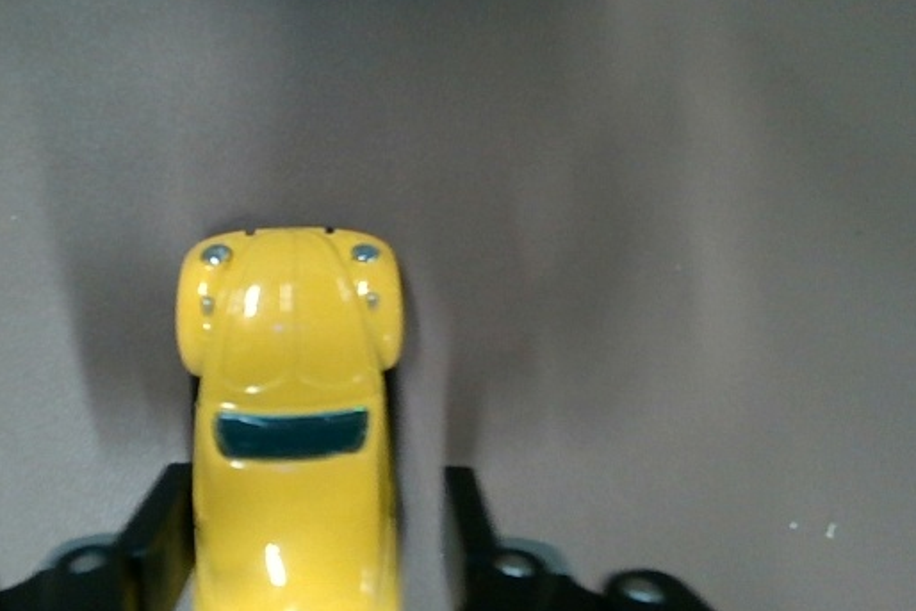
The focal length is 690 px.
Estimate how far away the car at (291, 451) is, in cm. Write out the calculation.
True span ~ 4.1 cm
Endpoints: (193, 451), (391, 451)
Apparent span = 391 - 193 = 198 px
Distance = focal length * true span / apparent span = 690 * 4.1 / 198 = 14.3 cm
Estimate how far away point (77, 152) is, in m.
0.16
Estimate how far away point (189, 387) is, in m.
0.16
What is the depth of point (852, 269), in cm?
17.7
